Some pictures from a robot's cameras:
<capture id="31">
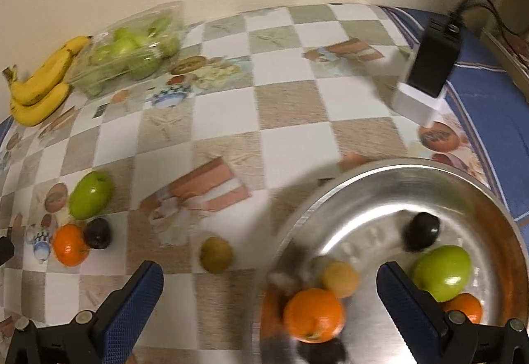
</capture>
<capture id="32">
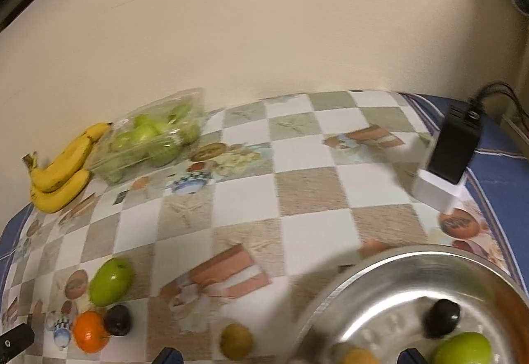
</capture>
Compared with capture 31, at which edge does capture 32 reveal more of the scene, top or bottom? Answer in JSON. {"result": "top"}
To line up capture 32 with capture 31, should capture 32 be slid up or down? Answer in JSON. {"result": "up"}
